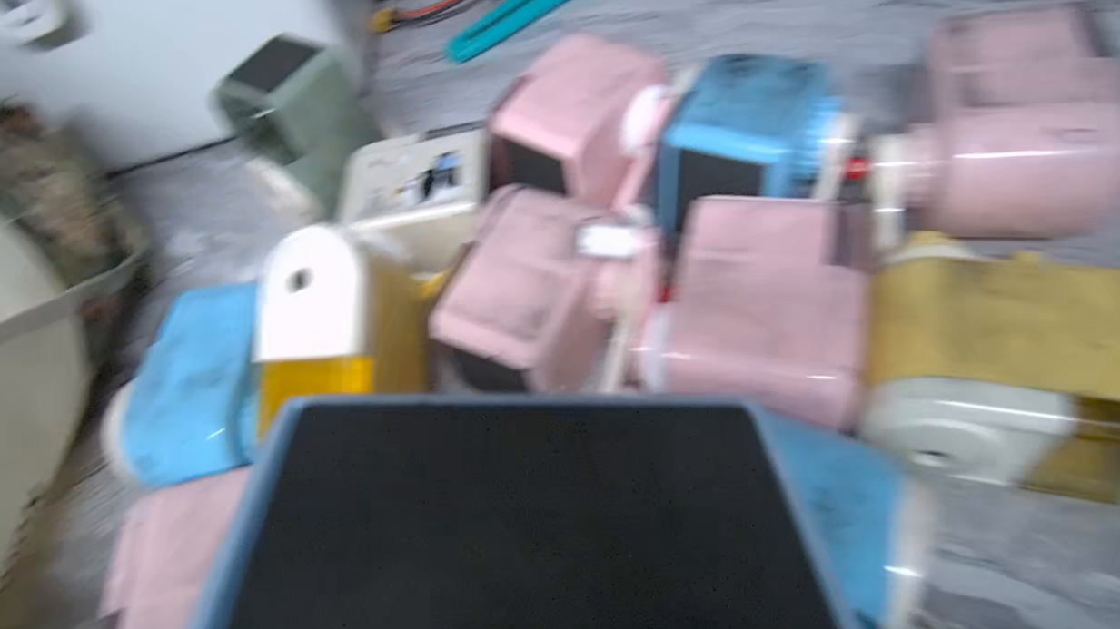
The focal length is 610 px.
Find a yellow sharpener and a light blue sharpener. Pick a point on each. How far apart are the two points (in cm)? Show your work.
Yellow sharpener: pixel (1032, 368), depth ≈ 18.9 cm
Light blue sharpener: pixel (748, 137), depth ≈ 24.8 cm
Difference in the image plane ≈ 10.9 cm
Depth difference = 24.8 − 18.9 = 5.9 cm
Distance = √(difference in the image plane² + depth difference²) = √(10.9² + 5.9²) = 12.4 cm
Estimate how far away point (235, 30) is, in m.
0.383
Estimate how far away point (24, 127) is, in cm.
34.5
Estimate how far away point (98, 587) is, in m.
0.285
